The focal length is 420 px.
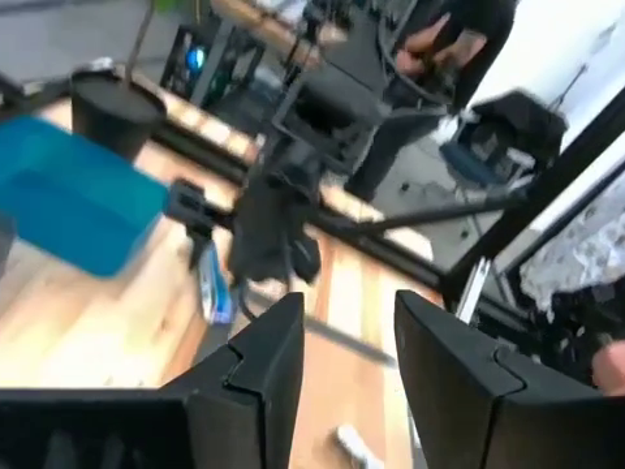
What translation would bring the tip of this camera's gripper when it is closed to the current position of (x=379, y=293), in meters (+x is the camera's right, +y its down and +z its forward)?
(0.100, 0.078, 0.587)

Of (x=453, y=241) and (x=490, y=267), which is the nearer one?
(x=490, y=267)

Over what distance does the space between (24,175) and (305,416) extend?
0.42m

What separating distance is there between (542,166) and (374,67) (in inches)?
127.35

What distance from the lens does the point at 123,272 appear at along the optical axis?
0.47 m

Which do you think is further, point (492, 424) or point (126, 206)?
point (126, 206)

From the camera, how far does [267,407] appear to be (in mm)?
61

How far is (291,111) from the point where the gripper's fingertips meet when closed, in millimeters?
283

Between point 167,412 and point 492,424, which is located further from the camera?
point 492,424

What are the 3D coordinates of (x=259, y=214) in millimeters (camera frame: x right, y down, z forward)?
(-43, -17, 349)

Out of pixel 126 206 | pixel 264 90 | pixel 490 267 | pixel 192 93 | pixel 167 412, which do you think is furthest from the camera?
pixel 264 90

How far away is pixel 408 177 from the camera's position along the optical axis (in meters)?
3.60

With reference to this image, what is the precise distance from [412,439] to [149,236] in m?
0.40

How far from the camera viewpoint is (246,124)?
8.092 feet

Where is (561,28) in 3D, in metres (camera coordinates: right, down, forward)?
(2.087, -1.727, 3.499)

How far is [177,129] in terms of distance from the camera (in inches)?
28.67

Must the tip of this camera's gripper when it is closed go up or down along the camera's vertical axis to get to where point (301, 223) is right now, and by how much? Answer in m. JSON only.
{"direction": "up", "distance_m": 0.029}

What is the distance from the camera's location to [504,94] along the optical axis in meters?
3.31

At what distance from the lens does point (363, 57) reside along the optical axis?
1.222 ft

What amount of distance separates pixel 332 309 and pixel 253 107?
231.0 cm

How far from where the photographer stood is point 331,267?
680mm

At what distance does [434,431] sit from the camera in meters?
0.08

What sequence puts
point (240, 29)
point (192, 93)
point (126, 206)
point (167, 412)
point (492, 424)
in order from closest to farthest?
point (167, 412) < point (492, 424) < point (126, 206) < point (240, 29) < point (192, 93)

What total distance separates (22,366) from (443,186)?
12.381ft

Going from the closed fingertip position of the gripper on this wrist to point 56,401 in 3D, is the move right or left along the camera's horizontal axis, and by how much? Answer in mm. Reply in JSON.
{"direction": "left", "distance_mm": 32}

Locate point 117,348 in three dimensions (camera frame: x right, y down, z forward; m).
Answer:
(-0.185, 0.109, 0.399)

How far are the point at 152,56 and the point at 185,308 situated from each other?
2930 mm
